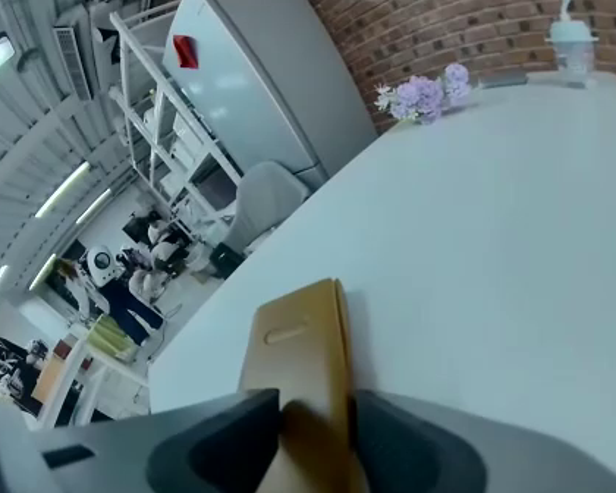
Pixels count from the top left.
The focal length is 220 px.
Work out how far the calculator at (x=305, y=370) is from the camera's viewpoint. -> 10.6 cm
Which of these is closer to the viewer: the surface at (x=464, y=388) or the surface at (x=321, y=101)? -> The surface at (x=464, y=388)
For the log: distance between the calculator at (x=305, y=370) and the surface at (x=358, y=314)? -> 6.1 cm
